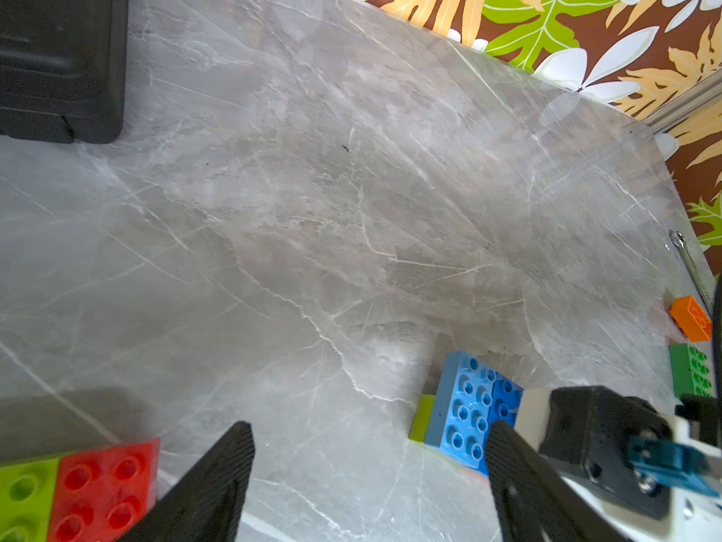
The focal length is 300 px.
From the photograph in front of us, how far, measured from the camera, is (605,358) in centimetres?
33.0

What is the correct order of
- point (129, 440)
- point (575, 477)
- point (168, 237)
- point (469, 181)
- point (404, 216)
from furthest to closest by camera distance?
point (469, 181) > point (404, 216) > point (168, 237) > point (129, 440) > point (575, 477)

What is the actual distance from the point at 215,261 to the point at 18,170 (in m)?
0.117

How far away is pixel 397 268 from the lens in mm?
263

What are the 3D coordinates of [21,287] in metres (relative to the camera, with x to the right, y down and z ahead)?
(-0.183, 0.008, 0.169)

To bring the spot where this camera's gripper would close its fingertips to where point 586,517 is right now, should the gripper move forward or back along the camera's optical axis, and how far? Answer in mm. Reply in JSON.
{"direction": "back", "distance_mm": 36}

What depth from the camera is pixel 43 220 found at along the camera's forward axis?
0.181m

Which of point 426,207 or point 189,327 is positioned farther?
point 426,207

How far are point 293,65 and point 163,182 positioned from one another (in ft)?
0.527

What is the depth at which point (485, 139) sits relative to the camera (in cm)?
36.4

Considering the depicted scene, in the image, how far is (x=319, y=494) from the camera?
192mm

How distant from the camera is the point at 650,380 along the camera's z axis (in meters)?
0.348

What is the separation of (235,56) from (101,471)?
28.6 cm

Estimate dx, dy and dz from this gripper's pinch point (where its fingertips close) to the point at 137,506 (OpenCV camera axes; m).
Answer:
(-0.097, 0.044, 0.037)

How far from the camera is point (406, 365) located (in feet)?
0.785

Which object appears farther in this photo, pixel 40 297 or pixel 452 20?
pixel 452 20

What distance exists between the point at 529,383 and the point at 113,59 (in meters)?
0.387

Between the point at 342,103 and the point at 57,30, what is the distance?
0.199 meters

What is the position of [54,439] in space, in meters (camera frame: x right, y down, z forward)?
(-0.153, 0.079, 0.157)

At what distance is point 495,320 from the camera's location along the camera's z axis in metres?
0.287

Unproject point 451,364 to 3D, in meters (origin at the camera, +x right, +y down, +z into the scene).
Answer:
(0.066, 0.064, 0.220)

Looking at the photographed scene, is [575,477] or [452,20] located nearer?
[575,477]

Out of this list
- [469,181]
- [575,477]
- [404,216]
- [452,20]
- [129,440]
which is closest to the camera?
[575,477]

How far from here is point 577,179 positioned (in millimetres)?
419

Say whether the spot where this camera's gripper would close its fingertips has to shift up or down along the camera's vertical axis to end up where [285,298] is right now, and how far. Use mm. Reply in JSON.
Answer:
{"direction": "up", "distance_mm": 31}

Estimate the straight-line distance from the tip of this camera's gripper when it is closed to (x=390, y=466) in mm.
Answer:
141

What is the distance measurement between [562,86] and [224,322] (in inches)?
25.73
